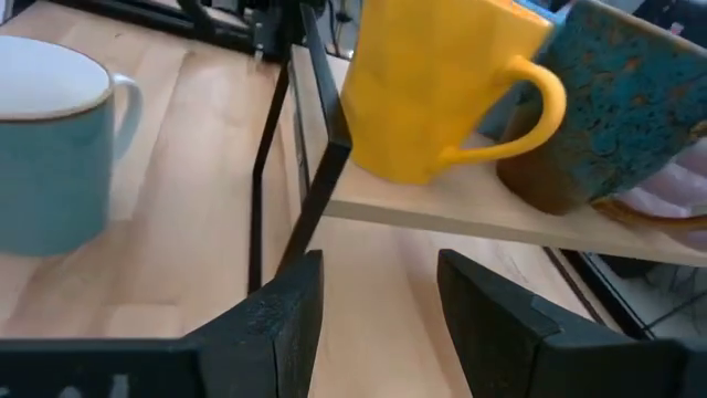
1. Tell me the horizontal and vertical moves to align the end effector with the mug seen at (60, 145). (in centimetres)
Move the gripper 18.1 centimeters to the left and 1.3 centimeters up.
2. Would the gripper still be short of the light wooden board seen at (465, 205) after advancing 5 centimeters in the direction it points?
Yes.
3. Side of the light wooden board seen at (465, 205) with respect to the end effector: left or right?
The light wooden board seen at (465, 205)? right.
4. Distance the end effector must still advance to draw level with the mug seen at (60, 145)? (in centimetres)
That'd be 11.0 centimeters.
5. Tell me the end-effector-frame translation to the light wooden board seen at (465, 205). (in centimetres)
Measured from the fingertips in the gripper's frame, the light wooden board seen at (465, 205) lies 5.8 centimeters to the right, 2.2 centimeters down and 10.4 centimeters forward.
